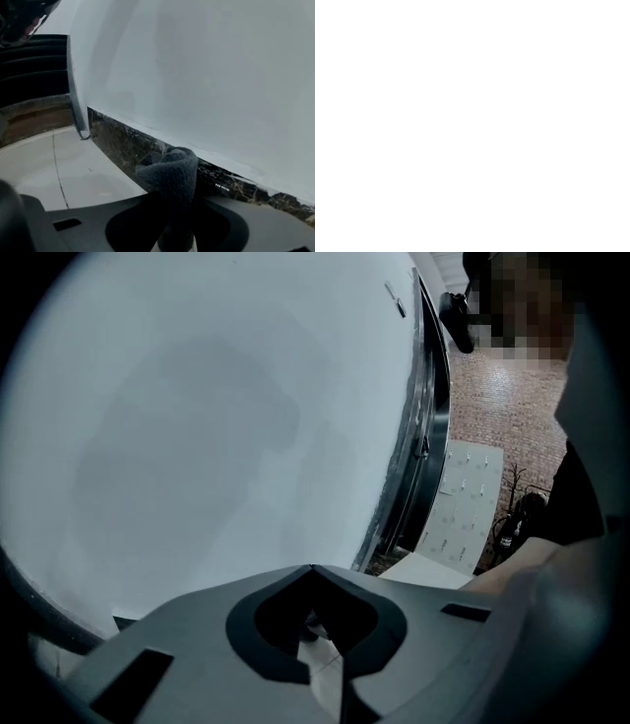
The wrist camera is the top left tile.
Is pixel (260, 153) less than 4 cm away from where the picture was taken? Nope
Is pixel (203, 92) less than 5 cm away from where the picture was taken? Nope
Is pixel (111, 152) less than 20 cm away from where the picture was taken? Nope
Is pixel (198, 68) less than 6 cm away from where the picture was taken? Nope
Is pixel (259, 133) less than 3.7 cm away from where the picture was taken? Nope
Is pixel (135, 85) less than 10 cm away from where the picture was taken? Nope
